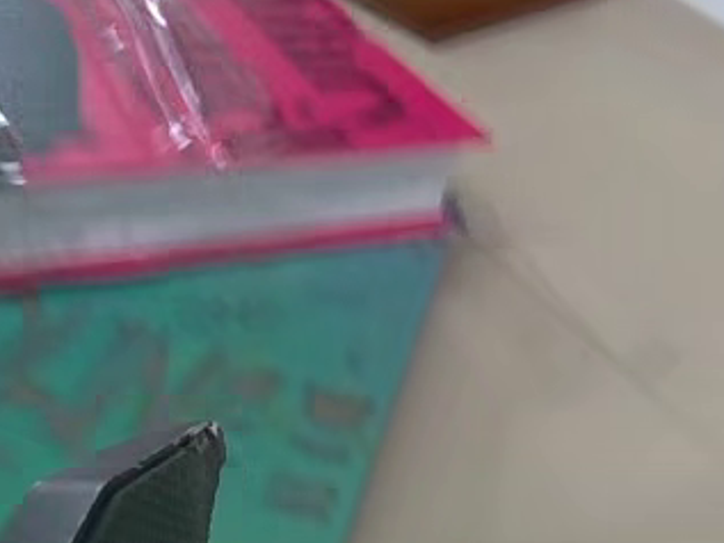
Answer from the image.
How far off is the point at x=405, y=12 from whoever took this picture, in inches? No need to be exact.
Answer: 19 in
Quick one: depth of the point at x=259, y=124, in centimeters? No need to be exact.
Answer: 26 cm
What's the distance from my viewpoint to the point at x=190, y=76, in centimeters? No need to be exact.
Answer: 27 cm
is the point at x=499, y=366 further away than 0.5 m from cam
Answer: No
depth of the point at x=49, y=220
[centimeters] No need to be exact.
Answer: 23 cm
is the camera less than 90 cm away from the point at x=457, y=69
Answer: Yes
